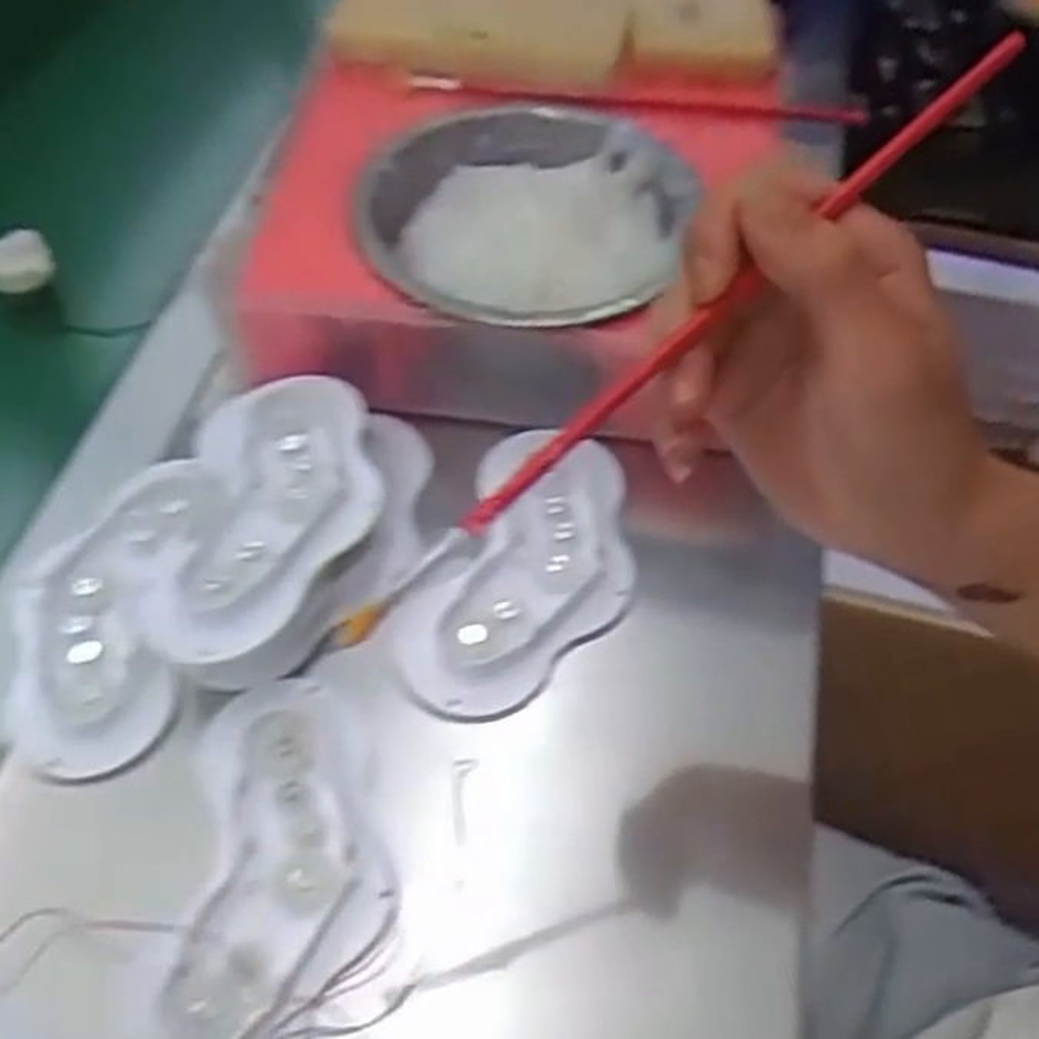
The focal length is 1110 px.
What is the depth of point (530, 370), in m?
0.52
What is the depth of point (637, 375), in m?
0.28
